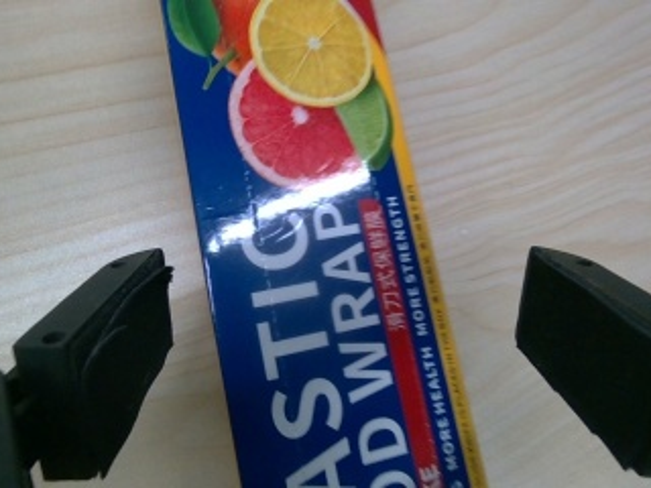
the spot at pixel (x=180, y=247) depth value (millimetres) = 135
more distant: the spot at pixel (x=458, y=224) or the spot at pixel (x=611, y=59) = spot at pixel (x=611, y=59)
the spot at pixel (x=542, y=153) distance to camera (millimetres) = 181
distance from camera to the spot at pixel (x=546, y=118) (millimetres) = 185
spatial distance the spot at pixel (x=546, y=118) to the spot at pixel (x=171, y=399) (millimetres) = 176
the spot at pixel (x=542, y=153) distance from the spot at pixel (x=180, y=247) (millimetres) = 145
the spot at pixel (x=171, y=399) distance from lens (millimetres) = 127
